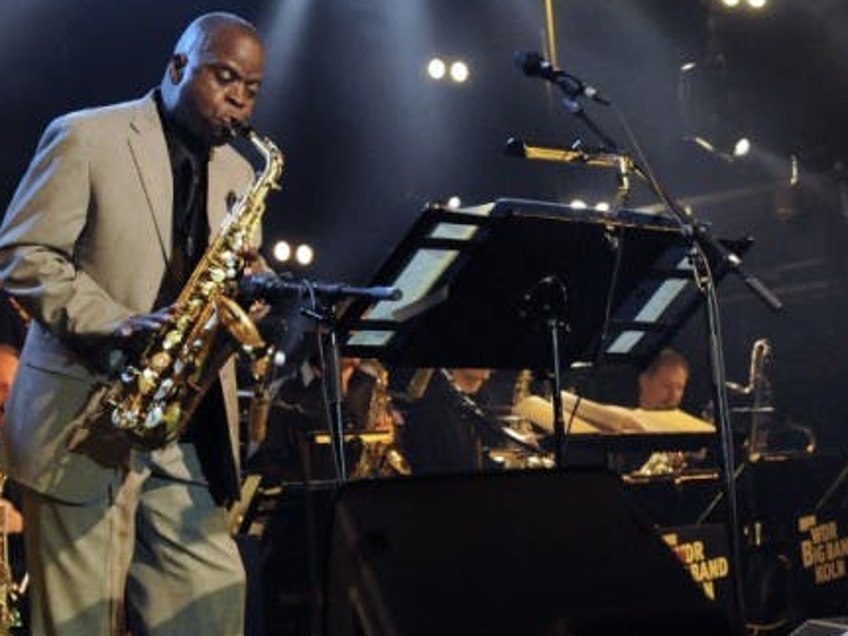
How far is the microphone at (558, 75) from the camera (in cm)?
500.4
